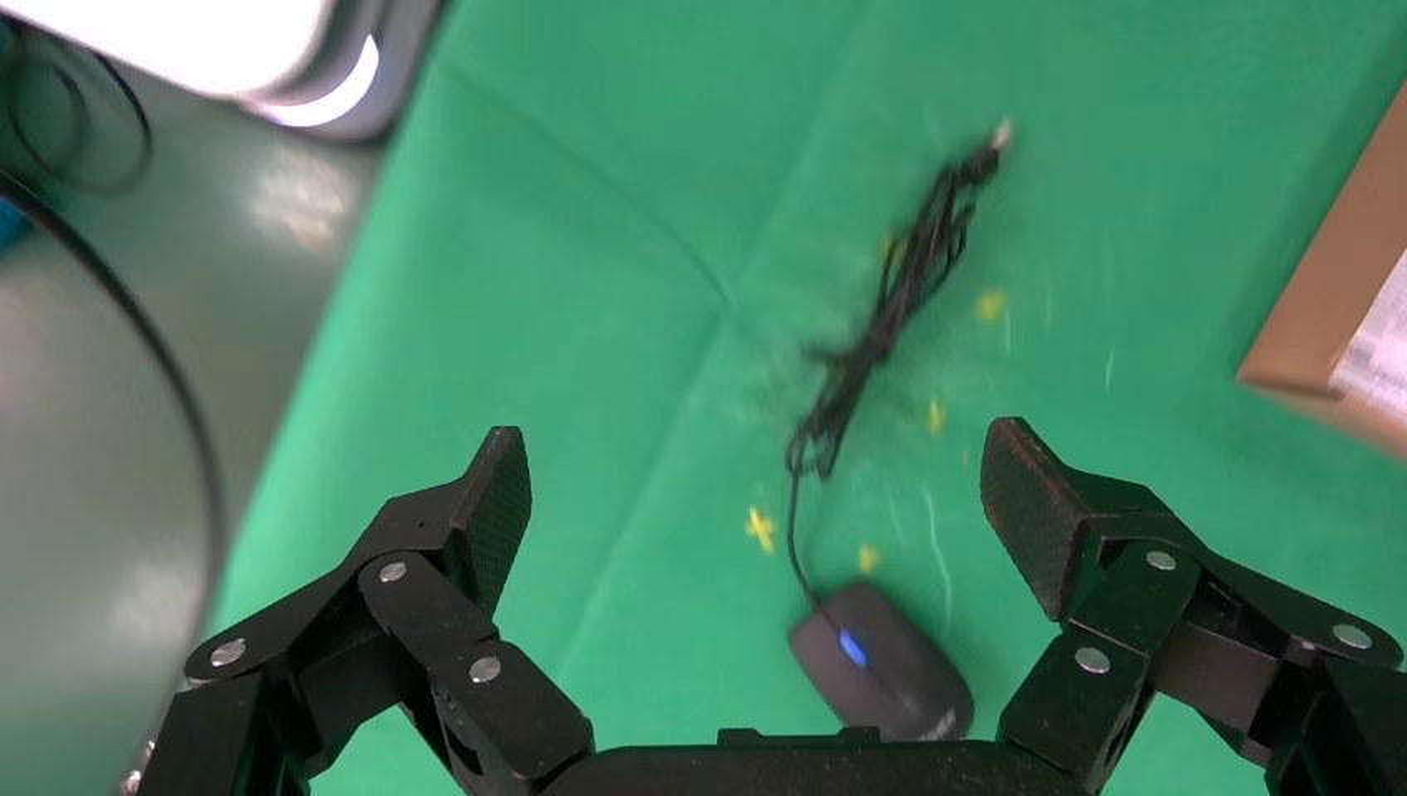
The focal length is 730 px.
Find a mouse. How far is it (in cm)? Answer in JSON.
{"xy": [880, 662], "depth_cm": 34.7}
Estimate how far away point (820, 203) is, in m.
0.318
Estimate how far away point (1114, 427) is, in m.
0.354
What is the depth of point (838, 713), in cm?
35.1
